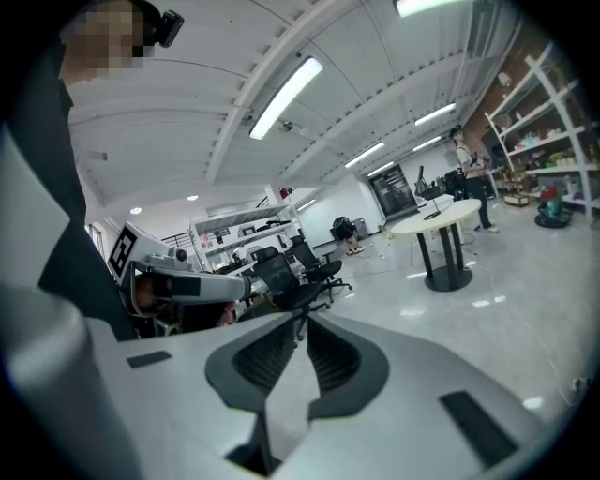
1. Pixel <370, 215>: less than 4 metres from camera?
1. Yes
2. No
2
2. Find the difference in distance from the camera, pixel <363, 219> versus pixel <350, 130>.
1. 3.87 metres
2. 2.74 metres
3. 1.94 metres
2
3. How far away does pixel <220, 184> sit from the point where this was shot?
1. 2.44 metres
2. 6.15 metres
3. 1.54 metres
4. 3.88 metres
1
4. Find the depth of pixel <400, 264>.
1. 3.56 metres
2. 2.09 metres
2
